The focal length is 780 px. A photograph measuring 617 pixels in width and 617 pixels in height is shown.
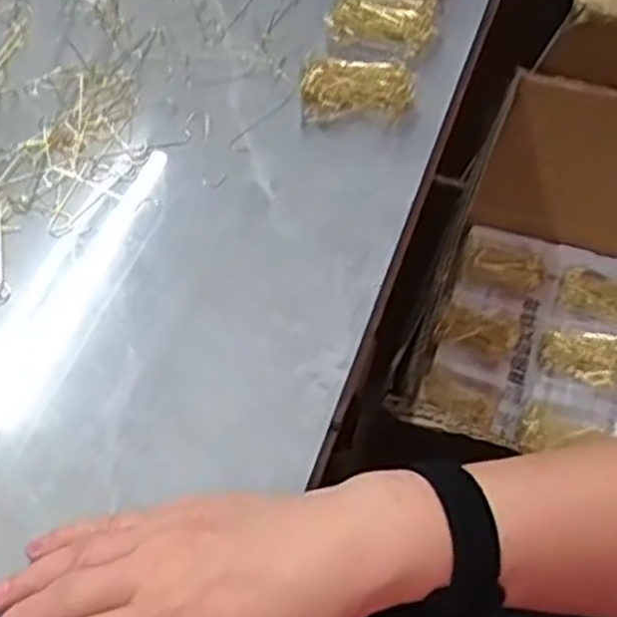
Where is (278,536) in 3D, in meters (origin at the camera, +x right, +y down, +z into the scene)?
(-0.012, 0.092, 0.318)

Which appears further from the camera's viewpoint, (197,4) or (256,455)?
(197,4)

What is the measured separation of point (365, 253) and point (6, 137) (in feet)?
0.79

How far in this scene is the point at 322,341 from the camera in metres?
0.42

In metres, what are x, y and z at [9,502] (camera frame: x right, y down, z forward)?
(-0.141, 0.092, 0.361)

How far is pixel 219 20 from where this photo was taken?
22.09 inches

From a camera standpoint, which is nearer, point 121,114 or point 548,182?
point 121,114

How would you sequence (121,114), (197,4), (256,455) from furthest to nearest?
(197,4) > (121,114) > (256,455)

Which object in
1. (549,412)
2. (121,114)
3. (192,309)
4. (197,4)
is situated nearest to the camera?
(192,309)

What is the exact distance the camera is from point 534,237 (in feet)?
2.61

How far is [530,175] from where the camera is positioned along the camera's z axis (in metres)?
0.74

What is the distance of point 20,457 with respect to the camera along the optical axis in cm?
37.3

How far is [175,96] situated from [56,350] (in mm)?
206

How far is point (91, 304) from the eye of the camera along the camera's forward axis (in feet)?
1.38

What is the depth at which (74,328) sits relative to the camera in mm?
411

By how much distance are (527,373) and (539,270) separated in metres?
0.11

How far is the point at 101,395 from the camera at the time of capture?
39.4 cm

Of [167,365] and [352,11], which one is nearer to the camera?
[167,365]

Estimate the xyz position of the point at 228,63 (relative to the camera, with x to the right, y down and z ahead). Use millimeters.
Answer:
(-56, -170, 539)

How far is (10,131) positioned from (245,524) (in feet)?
1.01

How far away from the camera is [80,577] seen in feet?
1.03

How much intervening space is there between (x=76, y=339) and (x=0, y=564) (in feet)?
0.39

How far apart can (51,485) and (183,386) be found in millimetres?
82
